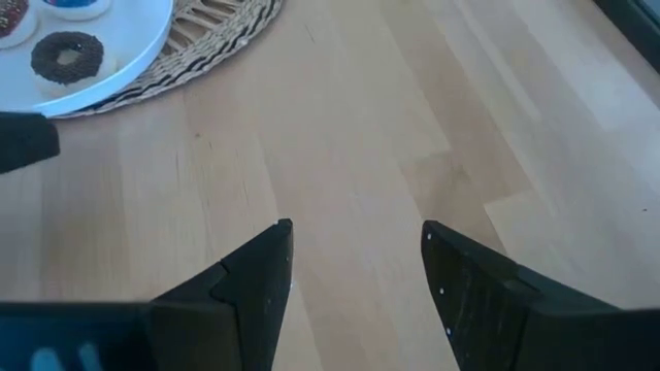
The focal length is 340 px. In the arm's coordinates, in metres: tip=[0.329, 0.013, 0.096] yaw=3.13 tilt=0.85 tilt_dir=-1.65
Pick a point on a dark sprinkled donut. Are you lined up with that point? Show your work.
Dark sprinkled donut: pixel (63, 73)
Spot straight below the gripper: (333, 298)
Offset right in the image ≈ -0.182 m
Offset up in the image ≈ 0.132 m
Image right, in the arm's axes = (cos(yaw), sin(yaw)) = (cos(3.13), sin(3.13)) = (-1.000, 0.012)
Image up, in the arm's axes = (-sin(yaw), cos(yaw)) = (-0.012, -1.000)
Move = offset right × image right + offset up × image up = -0.182 × (-1.000, 0.012) + 0.132 × (-0.012, -1.000) = (0.180, -0.134) m
New position = tip + move = (0.329, 0.013) + (0.180, -0.134) = (0.509, -0.121) m
Length of the move = √(0.180² + (-0.134)²) = 0.224 m
Lined up (within 0.02 m)? 0.224 ≥ 0.02, so no
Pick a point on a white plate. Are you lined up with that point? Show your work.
White plate: pixel (131, 27)
Spot straight below the gripper: (333, 298)
Offset right in the image ≈ -0.160 m
Offset up in the image ≈ 0.194 m
Image right, in the arm's axes = (cos(yaw), sin(yaw)) = (cos(3.13), sin(3.13)) = (-1.000, 0.012)
Image up, in the arm's axes = (-sin(yaw), cos(yaw)) = (-0.012, -1.000)
Move = offset right × image right + offset up × image up = -0.160 × (-1.000, 0.012) + 0.194 × (-0.012, -1.000) = (0.158, -0.196) m
New position = tip + move = (0.329, 0.013) + (0.158, -0.196) = (0.487, -0.183) m
Length of the move = √(0.158² + (-0.196)²) = 0.252 m
Lined up (within 0.02 m)? 0.252 ≥ 0.02, so no
